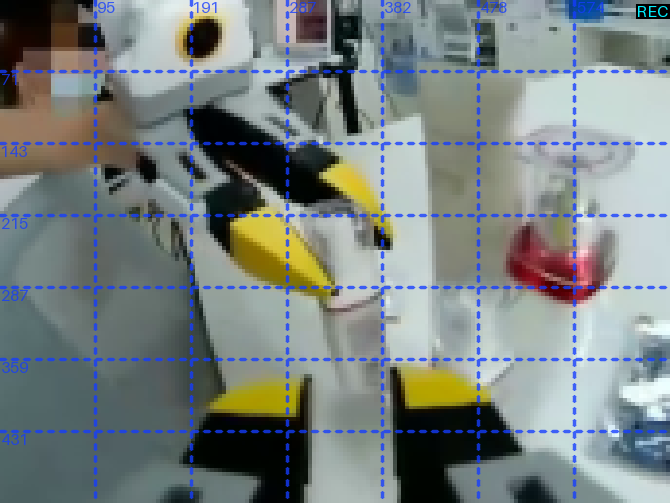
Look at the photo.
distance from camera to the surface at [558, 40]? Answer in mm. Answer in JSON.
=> {"estimate_mm": 2065}
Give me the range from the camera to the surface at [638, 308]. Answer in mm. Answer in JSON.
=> {"estimate_mm": 228}
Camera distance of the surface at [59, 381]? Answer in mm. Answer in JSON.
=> {"estimate_mm": 200}
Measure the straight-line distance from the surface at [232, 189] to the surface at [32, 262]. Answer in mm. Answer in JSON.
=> {"estimate_mm": 179}
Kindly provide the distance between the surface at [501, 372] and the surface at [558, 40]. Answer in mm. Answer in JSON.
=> {"estimate_mm": 2793}
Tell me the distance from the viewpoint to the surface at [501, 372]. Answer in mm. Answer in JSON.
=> {"estimate_mm": 139}
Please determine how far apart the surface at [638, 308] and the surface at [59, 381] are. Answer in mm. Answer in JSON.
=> {"estimate_mm": 401}
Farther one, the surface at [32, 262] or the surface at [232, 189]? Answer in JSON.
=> {"estimate": "surface at [32, 262]"}
